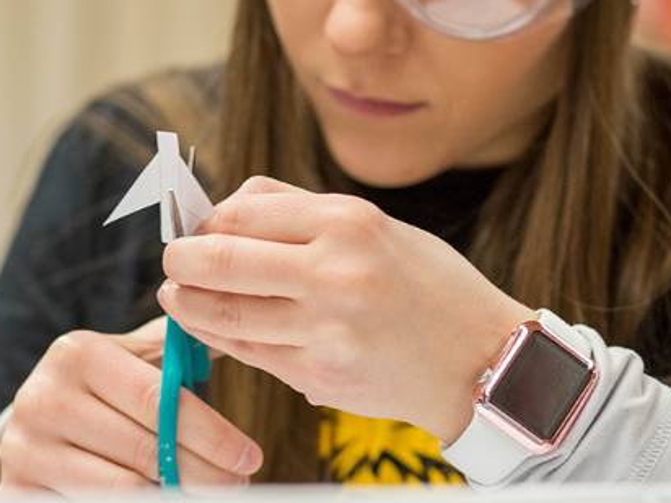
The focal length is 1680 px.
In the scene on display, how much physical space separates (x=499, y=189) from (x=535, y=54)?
4.3 inches

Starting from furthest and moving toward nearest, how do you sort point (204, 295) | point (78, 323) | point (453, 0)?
point (78, 323), point (453, 0), point (204, 295)

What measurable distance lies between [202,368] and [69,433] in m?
0.09

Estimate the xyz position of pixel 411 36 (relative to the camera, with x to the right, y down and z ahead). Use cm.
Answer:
(5, -14, 111)

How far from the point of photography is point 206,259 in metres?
0.82

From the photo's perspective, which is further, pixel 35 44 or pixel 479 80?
pixel 35 44

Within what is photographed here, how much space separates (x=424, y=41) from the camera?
3.64 ft

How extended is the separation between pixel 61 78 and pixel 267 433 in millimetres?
3858

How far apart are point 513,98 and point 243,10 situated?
0.71 ft

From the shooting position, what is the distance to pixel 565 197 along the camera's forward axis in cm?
118

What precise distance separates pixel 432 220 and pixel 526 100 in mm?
109

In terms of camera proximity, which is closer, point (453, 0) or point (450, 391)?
point (450, 391)

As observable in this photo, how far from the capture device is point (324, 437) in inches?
47.3

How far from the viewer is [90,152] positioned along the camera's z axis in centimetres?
135

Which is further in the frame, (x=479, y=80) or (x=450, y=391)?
(x=479, y=80)

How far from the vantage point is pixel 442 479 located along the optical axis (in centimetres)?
115

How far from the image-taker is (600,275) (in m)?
1.18

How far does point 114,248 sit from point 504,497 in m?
0.73

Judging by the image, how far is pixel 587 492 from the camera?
656 millimetres

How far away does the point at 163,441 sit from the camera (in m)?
0.92

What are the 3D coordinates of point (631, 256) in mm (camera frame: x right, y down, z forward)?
(208, 4, 1195)

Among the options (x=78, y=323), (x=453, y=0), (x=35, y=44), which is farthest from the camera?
(x=35, y=44)

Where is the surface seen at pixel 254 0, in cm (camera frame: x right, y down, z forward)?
(-6, -19, 124)
